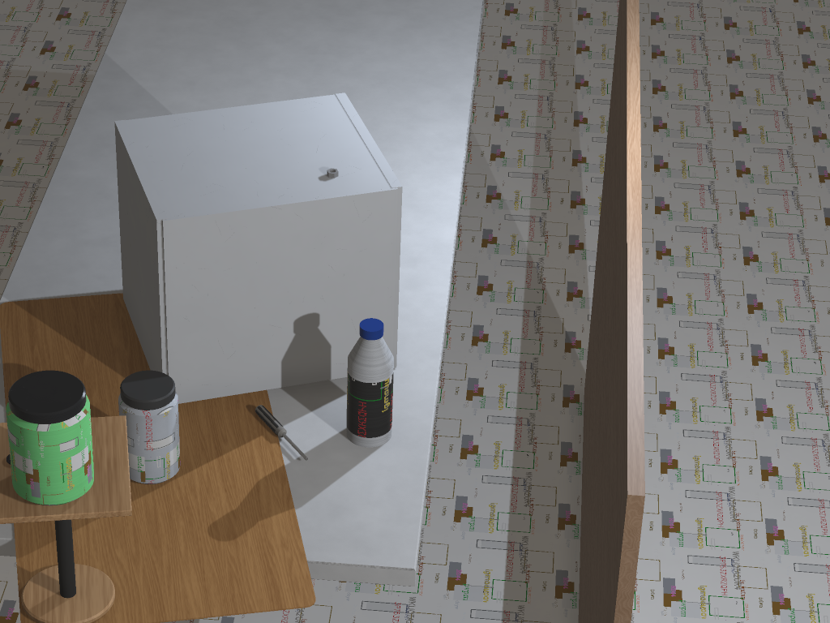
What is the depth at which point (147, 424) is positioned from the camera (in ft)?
8.894

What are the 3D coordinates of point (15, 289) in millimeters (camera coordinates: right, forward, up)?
(-556, 3126, 31)

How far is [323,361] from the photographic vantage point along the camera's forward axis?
294.6 centimetres

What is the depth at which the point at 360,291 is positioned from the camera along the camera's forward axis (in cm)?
290.3

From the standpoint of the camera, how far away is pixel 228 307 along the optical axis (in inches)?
112.33

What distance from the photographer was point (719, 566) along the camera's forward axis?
4007mm

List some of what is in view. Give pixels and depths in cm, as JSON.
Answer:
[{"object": "screwdriver", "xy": [275, 427], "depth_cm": 285.5}, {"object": "jar", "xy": [151, 426], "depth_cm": 271.3}]

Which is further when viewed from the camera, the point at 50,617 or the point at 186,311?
the point at 186,311

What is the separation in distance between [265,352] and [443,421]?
4.805 ft

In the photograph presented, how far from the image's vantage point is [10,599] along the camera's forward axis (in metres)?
3.875

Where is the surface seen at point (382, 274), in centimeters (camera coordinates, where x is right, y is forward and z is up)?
(-4.2, 289.9, 4.8)

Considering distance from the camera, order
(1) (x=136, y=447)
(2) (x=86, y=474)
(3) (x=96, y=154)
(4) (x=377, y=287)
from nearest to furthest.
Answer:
(2) (x=86, y=474) < (1) (x=136, y=447) < (4) (x=377, y=287) < (3) (x=96, y=154)

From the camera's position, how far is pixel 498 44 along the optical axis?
568.5 cm

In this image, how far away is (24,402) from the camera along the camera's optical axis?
2369mm

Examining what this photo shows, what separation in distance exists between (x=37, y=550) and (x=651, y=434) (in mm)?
1900

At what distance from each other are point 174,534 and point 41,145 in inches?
103.90

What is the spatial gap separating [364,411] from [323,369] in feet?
0.505

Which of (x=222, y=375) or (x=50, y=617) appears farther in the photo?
(x=222, y=375)
